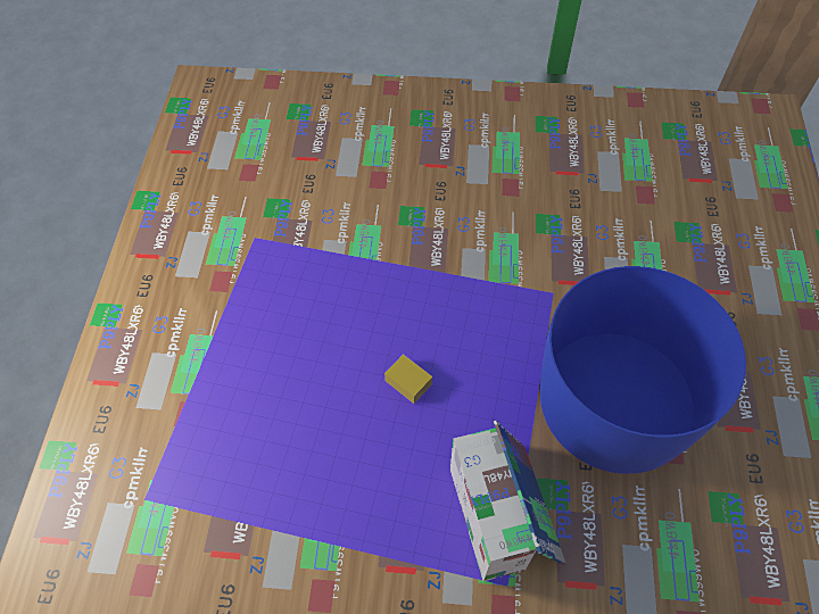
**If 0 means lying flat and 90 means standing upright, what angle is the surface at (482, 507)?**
0 degrees

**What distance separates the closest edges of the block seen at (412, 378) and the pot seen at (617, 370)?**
13cm

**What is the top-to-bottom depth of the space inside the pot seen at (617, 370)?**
14cm

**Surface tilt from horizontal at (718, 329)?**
88 degrees

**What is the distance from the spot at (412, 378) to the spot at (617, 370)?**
26cm

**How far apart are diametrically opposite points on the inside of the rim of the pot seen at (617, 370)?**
21cm

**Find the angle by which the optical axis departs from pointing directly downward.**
31 degrees

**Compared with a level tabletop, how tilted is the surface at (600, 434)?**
88 degrees

